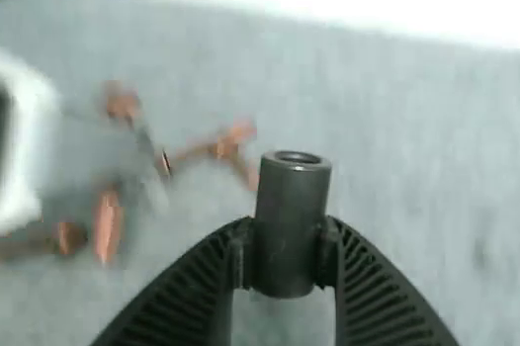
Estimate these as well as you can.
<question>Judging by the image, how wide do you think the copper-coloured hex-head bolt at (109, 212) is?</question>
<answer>0.017 m</answer>
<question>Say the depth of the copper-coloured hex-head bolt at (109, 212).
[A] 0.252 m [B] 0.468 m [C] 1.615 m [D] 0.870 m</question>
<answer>A</answer>
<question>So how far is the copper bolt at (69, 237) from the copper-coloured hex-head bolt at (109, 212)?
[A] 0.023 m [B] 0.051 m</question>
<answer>A</answer>
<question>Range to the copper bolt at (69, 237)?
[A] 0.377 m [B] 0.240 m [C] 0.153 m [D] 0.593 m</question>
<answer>B</answer>
